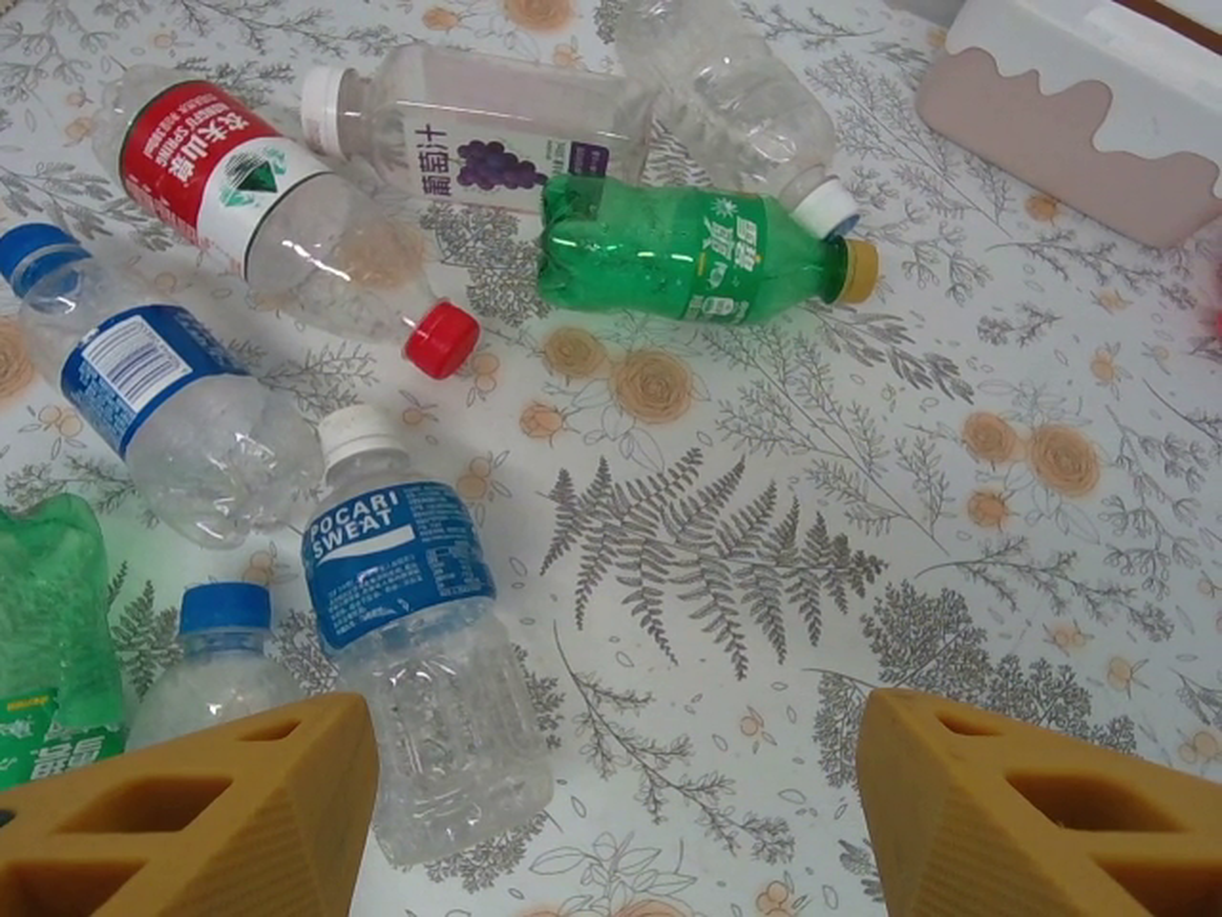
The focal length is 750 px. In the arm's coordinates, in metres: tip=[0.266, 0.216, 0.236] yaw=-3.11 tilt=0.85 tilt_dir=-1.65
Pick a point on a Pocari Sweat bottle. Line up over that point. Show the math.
Pocari Sweat bottle: pixel (411, 621)
Going straight down, the gripper lands at: (549, 751)
Offset right in the image ≈ -0.049 m
Offset up in the image ≈ 0.041 m
Image right, in the arm's axes = (cos(yaw), sin(yaw)) = (cos(-3.11), sin(-3.11)) = (-1.000, -0.032)
Image up, in the arm's axes = (-sin(yaw), cos(yaw)) = (0.032, -1.000)
Move = offset right × image right + offset up × image up = -0.049 × (-1.000, -0.032) + 0.041 × (0.032, -1.000) = (0.050, -0.039) m
New position = tip + move = (0.266, 0.216) + (0.050, -0.039) = (0.316, 0.177) m
Distance to move = √(0.050² + (-0.039)²) = 0.063 m
Lined up before the move (within 0.02 m)? 0.063 ≥ 0.02, so no
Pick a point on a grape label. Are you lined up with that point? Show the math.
Grape label: pixel (487, 144)
Going straight down, the gripper lands at: (549, 751)
Offset right in the image ≈ -0.036 m
Offset up in the image ≈ 0.258 m
Image right, in the arm's axes = (cos(yaw), sin(yaw)) = (cos(-3.11), sin(-3.11)) = (-1.000, -0.032)
Image up, in the arm's axes = (-sin(yaw), cos(yaw)) = (0.032, -1.000)
Move = offset right × image right + offset up × image up = -0.036 × (-1.000, -0.032) + 0.258 × (0.032, -1.000) = (0.044, -0.257) m
New position = tip + move = (0.266, 0.216) + (0.044, -0.257) = (0.310, -0.041) m
Distance to move = √(0.044² + (-0.257)²) = 0.261 m
Lined up (within 0.02 m)? 0.261 ≥ 0.02, so no
